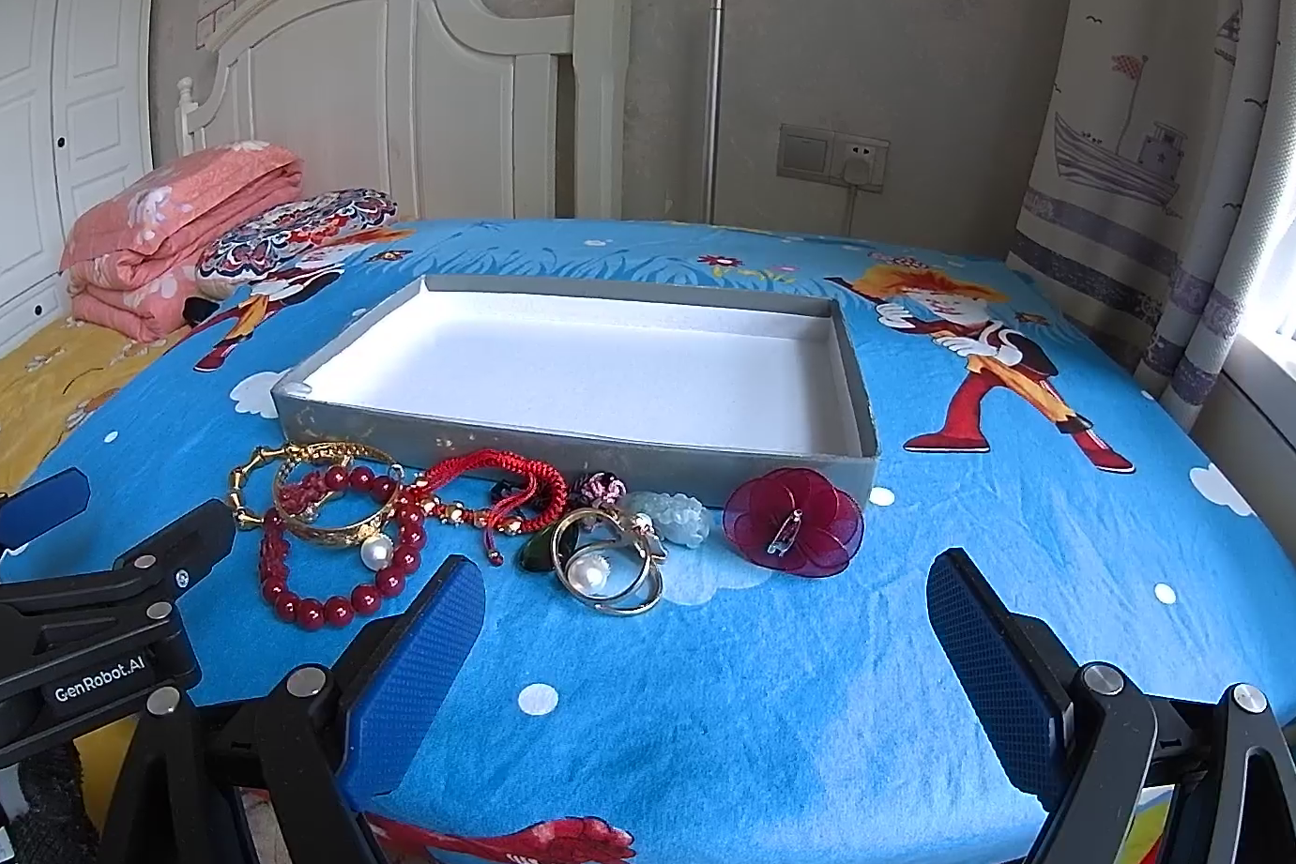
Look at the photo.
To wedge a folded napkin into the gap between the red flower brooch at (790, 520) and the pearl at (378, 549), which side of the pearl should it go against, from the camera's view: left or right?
Right.

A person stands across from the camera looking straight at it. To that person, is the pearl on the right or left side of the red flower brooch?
Right.

